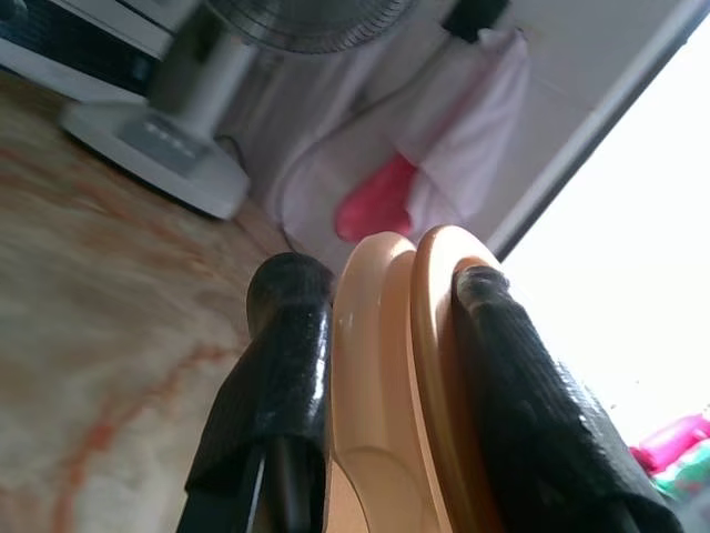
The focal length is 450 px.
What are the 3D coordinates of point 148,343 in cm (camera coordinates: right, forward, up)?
(-15.3, 32.3, -5.5)

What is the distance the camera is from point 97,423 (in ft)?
0.81

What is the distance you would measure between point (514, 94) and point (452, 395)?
26.50 inches

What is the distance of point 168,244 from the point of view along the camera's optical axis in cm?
45.8

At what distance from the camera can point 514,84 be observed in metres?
0.64

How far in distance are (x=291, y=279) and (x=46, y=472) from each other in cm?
20.2

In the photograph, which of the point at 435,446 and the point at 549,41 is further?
the point at 549,41

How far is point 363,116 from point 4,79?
481 millimetres

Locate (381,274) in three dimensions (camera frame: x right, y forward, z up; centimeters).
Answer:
(0.5, 9.6, -0.2)

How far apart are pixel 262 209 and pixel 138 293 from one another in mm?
407

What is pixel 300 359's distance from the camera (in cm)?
6.4

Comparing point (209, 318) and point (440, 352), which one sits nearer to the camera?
point (440, 352)

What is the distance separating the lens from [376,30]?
590 mm

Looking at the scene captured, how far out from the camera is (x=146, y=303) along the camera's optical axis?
360mm

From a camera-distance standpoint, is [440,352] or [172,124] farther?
[172,124]

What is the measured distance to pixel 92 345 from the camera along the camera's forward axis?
290 mm

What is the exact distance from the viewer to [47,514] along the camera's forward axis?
0.20 meters

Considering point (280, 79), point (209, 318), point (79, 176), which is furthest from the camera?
point (280, 79)

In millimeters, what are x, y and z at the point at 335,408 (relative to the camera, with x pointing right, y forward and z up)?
(-4, 77, -24)

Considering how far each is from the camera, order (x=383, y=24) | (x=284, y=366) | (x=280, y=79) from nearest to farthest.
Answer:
(x=284, y=366) → (x=383, y=24) → (x=280, y=79)

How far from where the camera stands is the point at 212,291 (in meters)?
0.44

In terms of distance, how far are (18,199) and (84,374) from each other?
195 millimetres

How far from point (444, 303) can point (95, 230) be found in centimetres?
40.4
